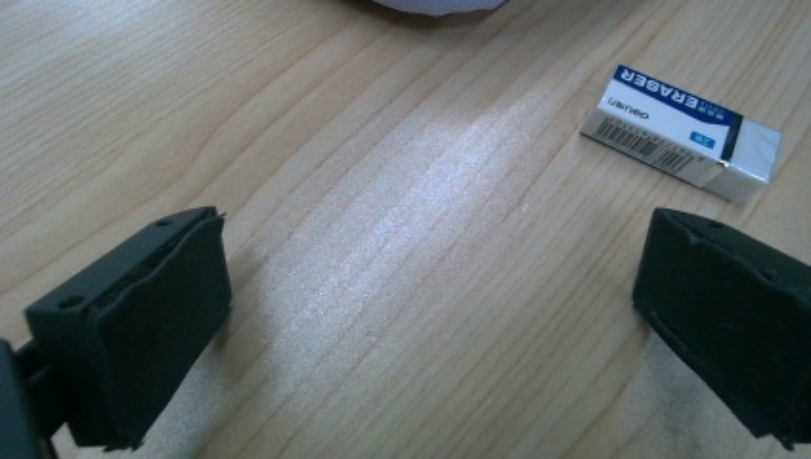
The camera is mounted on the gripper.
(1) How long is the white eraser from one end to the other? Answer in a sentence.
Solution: At full length, the white eraser measures close to 43 mm.
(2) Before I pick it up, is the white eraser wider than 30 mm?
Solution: No.
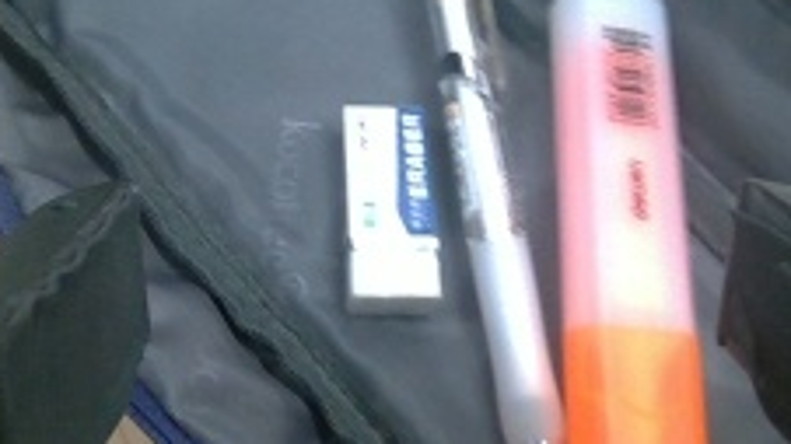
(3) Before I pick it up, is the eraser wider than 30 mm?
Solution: No.
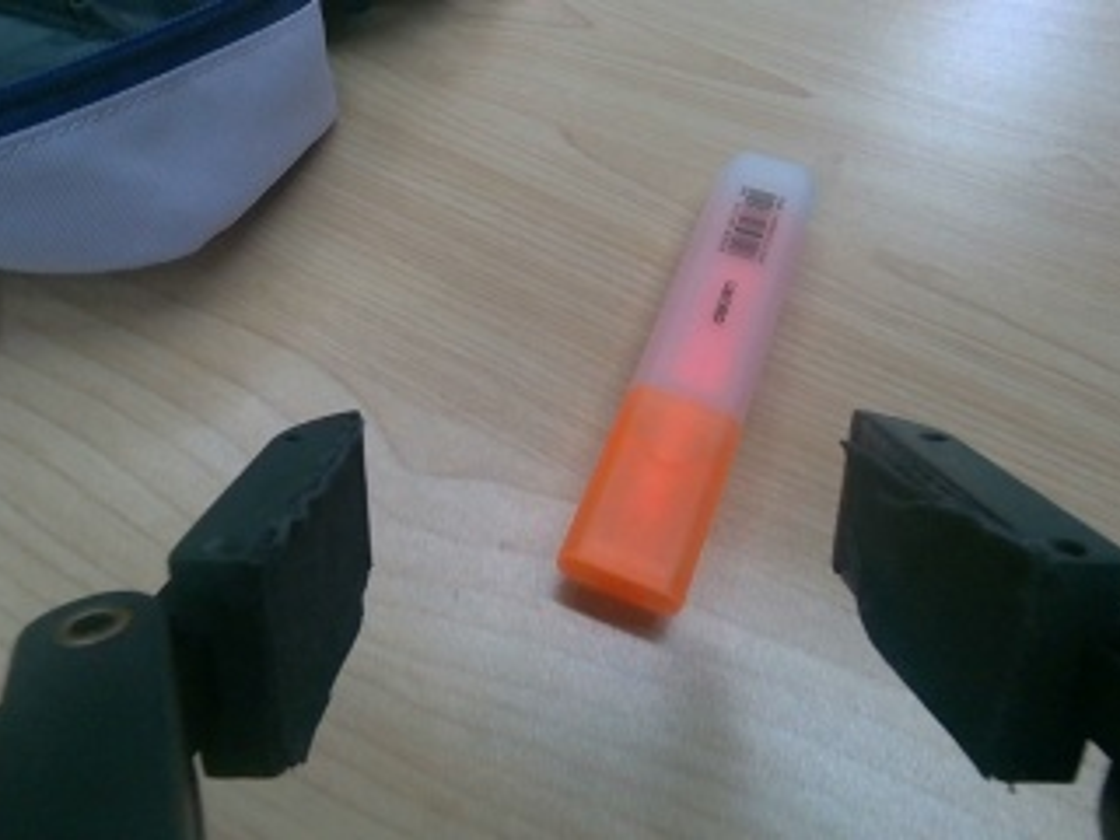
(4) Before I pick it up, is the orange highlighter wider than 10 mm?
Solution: Yes.
